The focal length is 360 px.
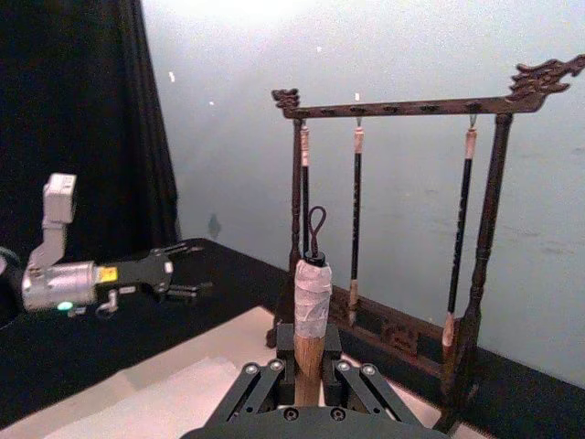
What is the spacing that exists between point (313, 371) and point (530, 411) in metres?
0.409

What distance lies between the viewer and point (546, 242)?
440mm

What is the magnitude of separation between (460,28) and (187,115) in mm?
716

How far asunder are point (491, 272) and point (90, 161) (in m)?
0.984

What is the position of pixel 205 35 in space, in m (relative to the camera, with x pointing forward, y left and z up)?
(0.835, 0.199, 0.431)

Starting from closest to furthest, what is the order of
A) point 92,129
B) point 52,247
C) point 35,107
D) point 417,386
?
point 52,247 < point 417,386 < point 35,107 < point 92,129

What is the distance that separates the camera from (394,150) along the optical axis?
56.0 centimetres

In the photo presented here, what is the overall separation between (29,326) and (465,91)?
79.4 cm

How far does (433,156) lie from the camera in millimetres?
518

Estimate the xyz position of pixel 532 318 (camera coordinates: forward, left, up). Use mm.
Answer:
(470, -319, -131)

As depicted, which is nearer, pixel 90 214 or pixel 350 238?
pixel 350 238

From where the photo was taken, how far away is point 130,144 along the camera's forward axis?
41.25 inches

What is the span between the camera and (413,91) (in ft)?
1.698

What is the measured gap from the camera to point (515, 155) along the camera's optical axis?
44.4 cm

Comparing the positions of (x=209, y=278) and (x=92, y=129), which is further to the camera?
(x=92, y=129)

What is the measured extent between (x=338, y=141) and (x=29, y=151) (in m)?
0.771

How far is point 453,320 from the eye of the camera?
0.367 meters

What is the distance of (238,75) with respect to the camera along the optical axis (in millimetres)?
786

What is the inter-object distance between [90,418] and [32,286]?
6.70 inches

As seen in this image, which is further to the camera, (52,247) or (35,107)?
(35,107)

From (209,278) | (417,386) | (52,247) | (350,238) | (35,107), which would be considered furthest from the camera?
(35,107)

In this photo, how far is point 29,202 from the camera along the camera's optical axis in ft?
2.943

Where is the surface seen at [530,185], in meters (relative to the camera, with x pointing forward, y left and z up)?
(0.439, -0.295, 0.043)
